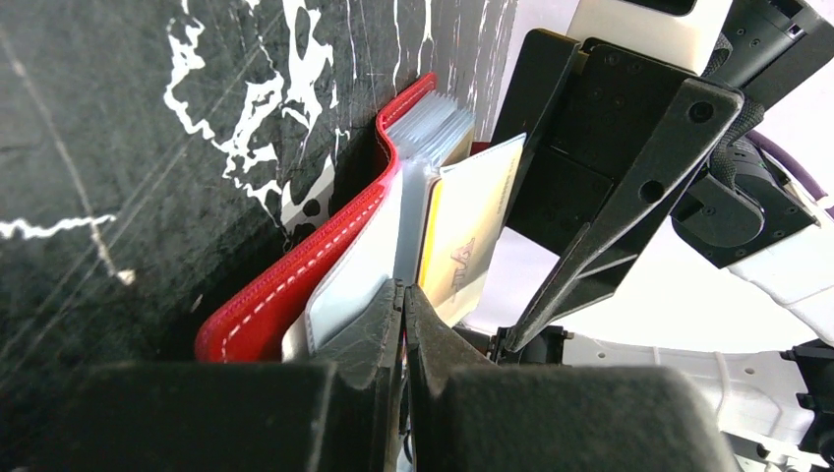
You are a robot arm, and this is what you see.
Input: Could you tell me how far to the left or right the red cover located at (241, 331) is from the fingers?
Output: Roughly 2.8 centimetres left for the red cover located at (241, 331).
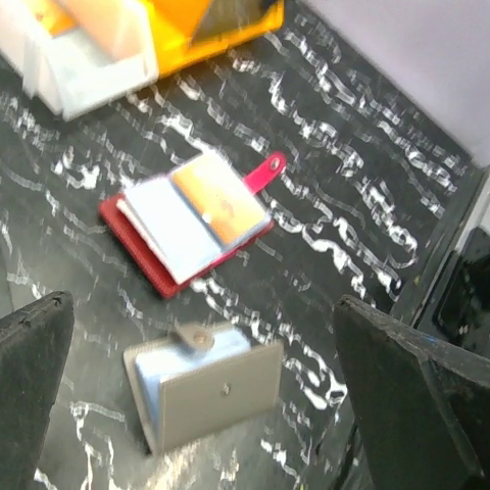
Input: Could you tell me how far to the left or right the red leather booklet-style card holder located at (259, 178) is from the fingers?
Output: Roughly 5.8 centimetres right for the red leather booklet-style card holder located at (259, 178).
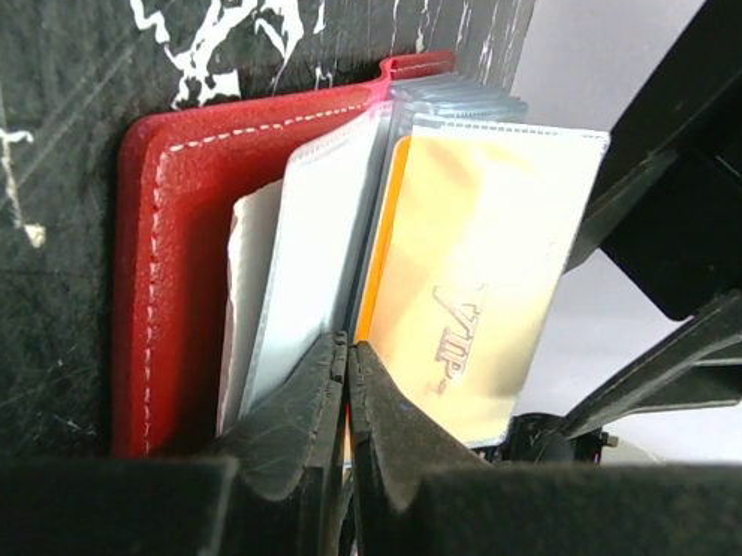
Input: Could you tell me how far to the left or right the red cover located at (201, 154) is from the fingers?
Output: Roughly 1.6 centimetres left for the red cover located at (201, 154).
